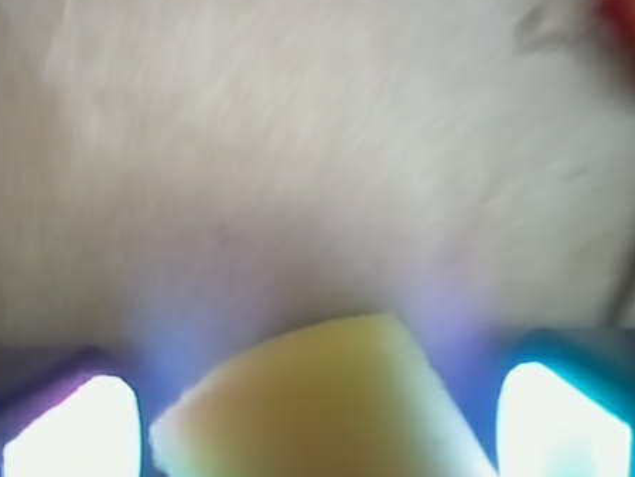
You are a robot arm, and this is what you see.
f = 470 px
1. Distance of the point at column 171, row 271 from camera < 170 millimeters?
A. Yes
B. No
A.
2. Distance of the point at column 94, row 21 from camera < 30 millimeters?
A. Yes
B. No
B.
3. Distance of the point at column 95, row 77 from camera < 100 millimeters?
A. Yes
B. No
A.
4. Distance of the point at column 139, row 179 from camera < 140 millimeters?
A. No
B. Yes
B.
